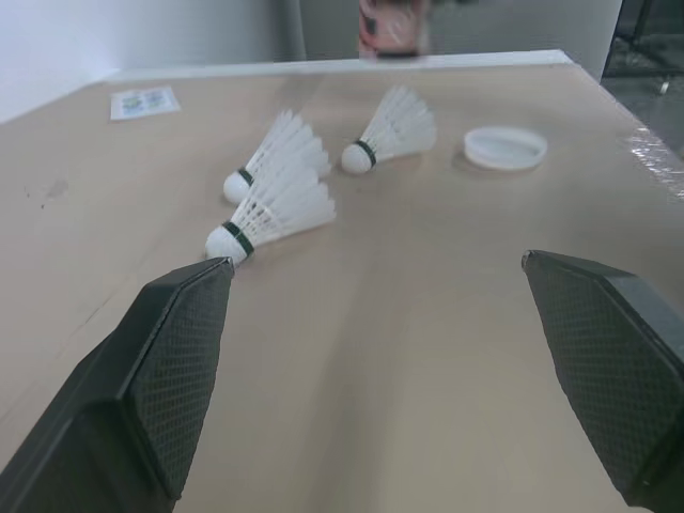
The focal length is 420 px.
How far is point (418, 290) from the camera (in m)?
0.249
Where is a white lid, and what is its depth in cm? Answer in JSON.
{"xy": [504, 149], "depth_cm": 39.1}
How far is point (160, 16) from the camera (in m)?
0.816
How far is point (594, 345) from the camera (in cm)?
7.3
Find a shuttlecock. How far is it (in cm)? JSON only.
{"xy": [402, 128], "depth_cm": 36.5}
